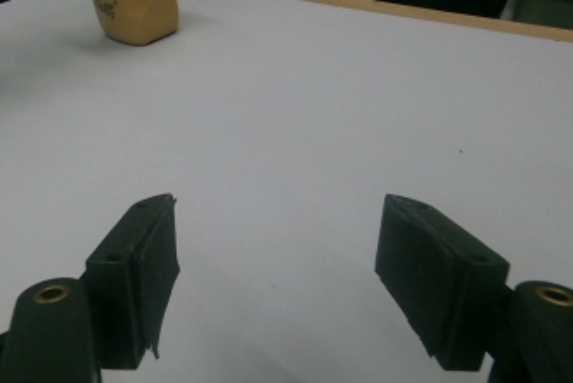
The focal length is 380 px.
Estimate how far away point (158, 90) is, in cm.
29.5
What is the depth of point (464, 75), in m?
0.275
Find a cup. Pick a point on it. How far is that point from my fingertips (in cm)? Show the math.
Where the fingertips would meet: pixel (274, 236), depth ≈ 11.2 cm
Cup: pixel (135, 19), depth ≈ 34.1 cm
Ahead = object depth − fingertip depth = 34.1 − 11.2 = 22.9 cm
Right of the fingertips ≈ -10.8 cm
Down from the fingertips ≈ -18.1 cm
Total distance = √(ahead² + right² + down²) = √(22.9² + (-10.8)² + (-18.1)²) = 31.1 cm
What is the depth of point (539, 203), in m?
0.183
